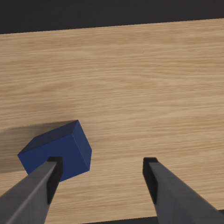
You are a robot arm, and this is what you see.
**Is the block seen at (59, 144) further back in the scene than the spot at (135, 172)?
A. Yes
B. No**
B

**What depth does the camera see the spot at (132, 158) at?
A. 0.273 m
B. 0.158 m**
A

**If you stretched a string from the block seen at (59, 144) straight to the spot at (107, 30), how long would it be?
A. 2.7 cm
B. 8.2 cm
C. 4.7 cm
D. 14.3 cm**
D

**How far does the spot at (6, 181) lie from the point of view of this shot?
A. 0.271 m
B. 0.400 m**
A

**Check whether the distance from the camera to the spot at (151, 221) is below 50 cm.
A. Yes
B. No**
A

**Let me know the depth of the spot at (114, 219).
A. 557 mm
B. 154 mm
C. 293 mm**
C

